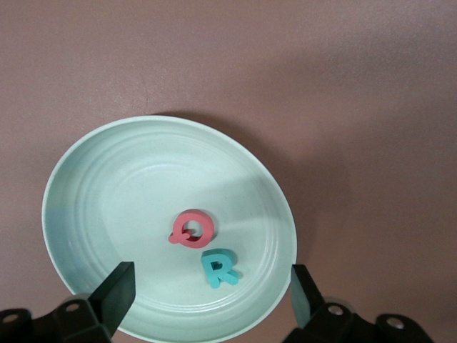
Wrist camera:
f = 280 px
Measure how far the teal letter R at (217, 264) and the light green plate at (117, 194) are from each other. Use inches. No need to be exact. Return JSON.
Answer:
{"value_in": 4}
